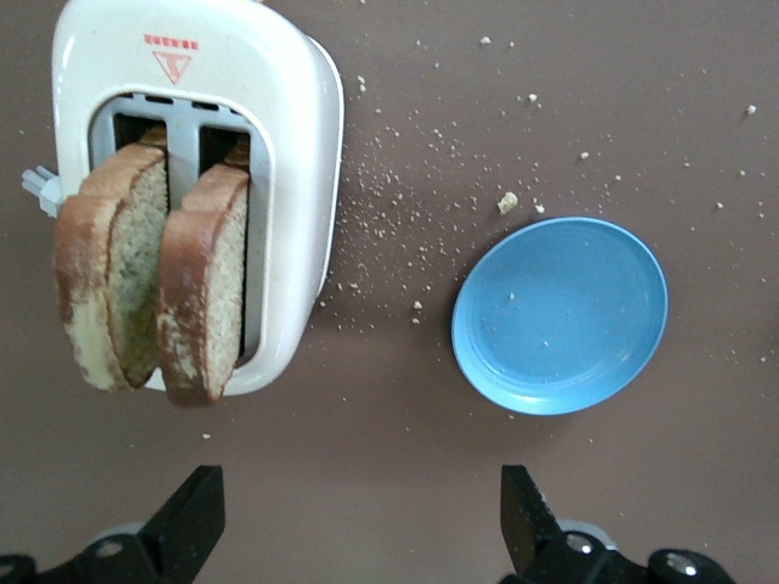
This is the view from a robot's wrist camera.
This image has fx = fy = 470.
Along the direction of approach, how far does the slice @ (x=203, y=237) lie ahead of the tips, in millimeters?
30 millimeters

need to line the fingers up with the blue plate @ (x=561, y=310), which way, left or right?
Right

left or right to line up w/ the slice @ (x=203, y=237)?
Left

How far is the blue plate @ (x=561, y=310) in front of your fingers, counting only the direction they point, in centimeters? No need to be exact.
28 centimeters

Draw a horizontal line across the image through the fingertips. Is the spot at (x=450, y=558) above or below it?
Below

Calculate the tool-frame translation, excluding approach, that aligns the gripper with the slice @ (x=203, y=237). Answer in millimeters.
Left: 65 millimeters, up: 84 millimeters

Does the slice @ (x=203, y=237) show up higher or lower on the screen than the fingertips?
Higher

